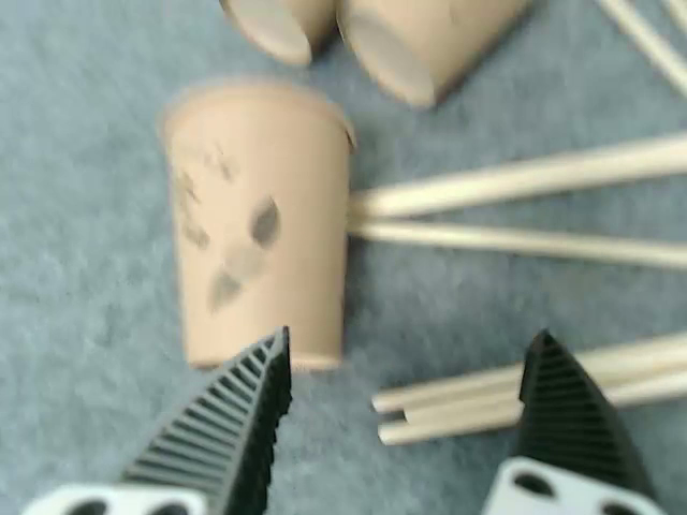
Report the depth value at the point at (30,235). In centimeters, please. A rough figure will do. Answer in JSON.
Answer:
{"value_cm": 22}
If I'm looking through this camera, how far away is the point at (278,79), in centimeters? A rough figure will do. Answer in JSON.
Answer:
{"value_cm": 22}
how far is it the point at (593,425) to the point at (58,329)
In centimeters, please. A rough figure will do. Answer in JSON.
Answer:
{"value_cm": 20}
